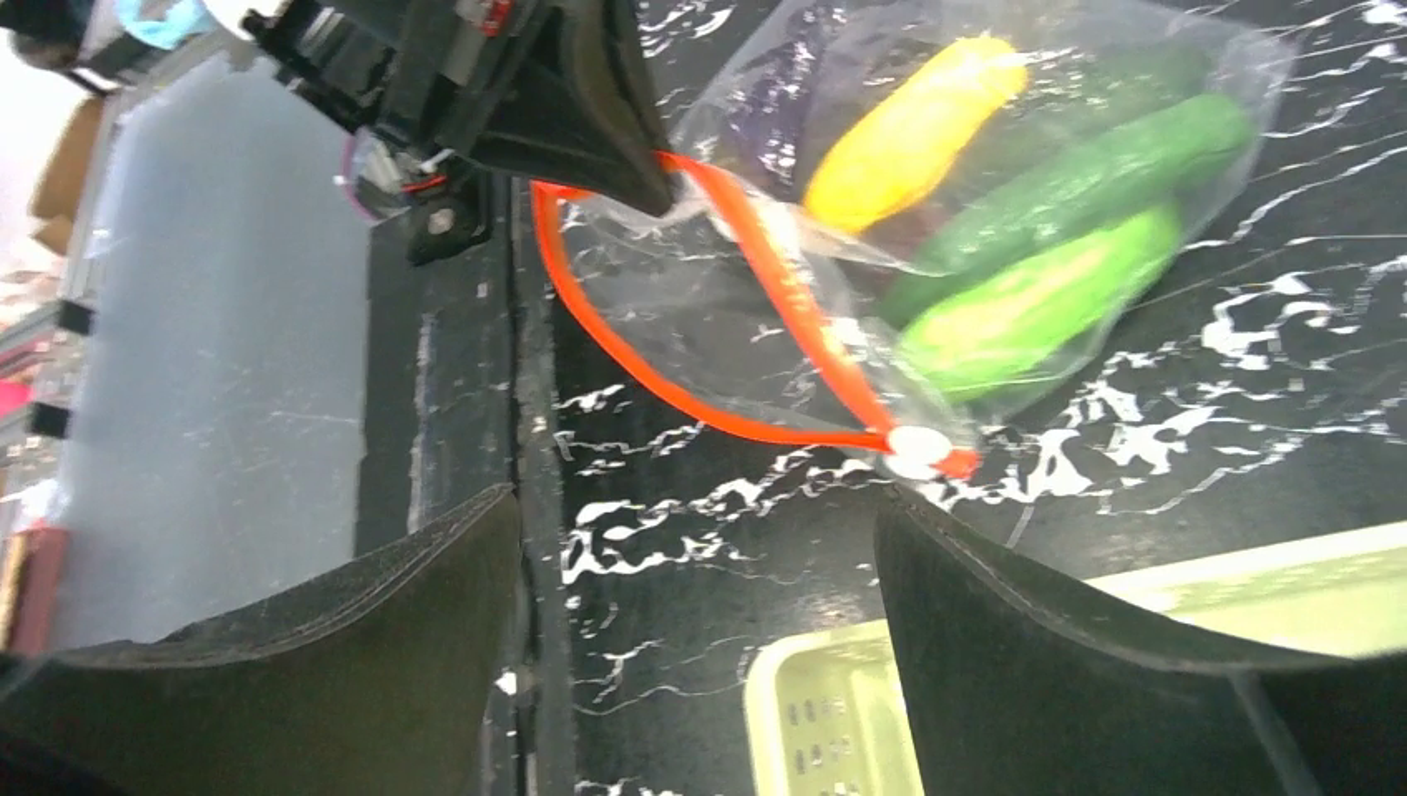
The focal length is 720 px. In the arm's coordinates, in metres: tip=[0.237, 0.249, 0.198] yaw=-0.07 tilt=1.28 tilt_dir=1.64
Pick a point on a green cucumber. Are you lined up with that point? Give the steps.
Green cucumber: pixel (989, 332)
Where the gripper would land if lowered vertically: (877, 594)
Gap right in the picture ≈ 0.062 m
Gap up in the picture ≈ 0.091 m
Picture right, in the arm's axes = (cos(yaw), sin(yaw)) = (cos(-0.07), sin(-0.07)) = (0.998, -0.070)
Picture up, in the arm's axes = (-sin(yaw), cos(yaw)) = (0.070, 0.998)
Move = gap right · picture right + gap up · picture up = 0.062 · (0.998, -0.070) + 0.091 · (0.070, 0.998) = (0.068, 0.086) m
Goal = tip + move = (0.237, 0.249) + (0.068, 0.086) = (0.305, 0.335) m
Length of the move = √(0.068² + 0.086²) = 0.110 m
Lined up (within 0.02 m)? 0.110 ≥ 0.02, so no
